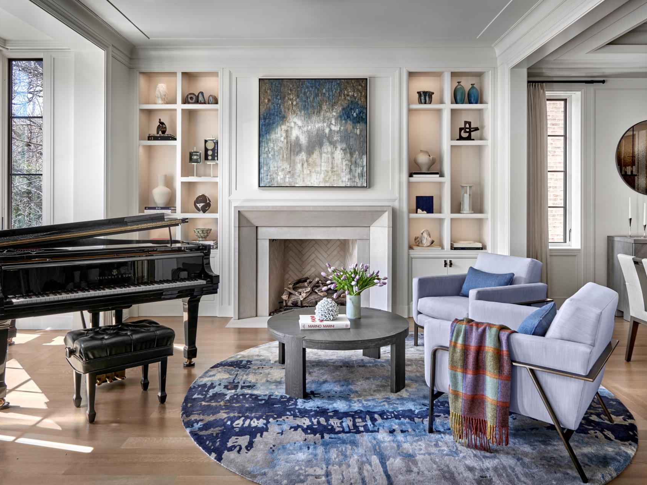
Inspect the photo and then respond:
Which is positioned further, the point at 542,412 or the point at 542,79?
the point at 542,79

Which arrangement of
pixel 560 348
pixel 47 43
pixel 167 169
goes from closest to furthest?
pixel 560 348, pixel 47 43, pixel 167 169

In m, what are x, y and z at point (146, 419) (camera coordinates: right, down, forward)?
(-1.05, 1.05, 2.55)

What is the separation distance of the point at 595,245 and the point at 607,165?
100 centimetres

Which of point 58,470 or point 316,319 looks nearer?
point 58,470

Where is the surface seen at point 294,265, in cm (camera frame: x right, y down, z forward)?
(-38, 29, 561)

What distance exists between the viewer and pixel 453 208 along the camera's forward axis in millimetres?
5377

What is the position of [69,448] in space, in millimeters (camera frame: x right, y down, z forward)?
(-1318, 1067, 2232)

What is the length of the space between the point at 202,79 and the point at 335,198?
2.21 m

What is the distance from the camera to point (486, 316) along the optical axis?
290cm

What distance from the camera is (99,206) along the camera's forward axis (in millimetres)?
4426

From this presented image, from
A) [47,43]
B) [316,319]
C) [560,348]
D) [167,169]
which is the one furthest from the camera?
[167,169]

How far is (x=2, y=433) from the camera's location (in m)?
2.38

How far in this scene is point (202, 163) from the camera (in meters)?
5.21

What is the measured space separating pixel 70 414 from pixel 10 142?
3.27 m

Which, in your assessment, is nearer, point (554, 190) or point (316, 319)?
point (316, 319)

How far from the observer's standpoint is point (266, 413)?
261 cm

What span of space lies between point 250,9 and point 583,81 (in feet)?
13.3

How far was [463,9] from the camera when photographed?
13.4 feet

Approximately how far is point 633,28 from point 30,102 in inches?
240

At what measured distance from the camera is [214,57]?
5005 mm

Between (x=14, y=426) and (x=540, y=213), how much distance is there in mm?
5445

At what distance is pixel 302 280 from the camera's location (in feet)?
18.2
